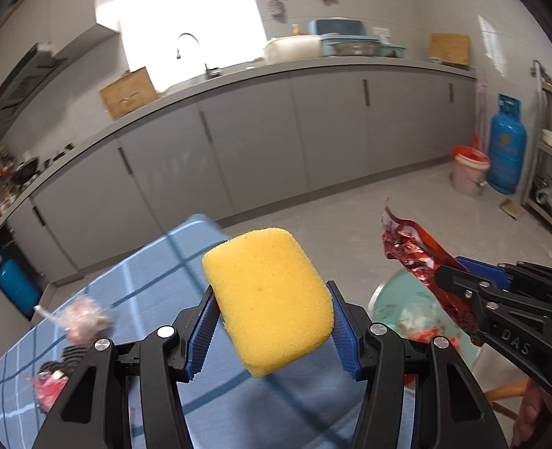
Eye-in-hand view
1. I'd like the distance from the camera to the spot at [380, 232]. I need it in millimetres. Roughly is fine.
984mm.
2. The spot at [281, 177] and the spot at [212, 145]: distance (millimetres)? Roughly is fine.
385mm.
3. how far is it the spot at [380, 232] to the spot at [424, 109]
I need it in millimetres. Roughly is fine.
892mm.
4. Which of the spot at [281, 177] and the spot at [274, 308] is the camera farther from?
The spot at [281, 177].
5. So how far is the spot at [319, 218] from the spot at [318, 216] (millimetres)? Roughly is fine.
20mm.
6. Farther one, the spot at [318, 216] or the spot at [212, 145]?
The spot at [318, 216].
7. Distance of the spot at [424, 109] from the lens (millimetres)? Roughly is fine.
1071mm.
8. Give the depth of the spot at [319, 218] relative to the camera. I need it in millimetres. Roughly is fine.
1157mm.
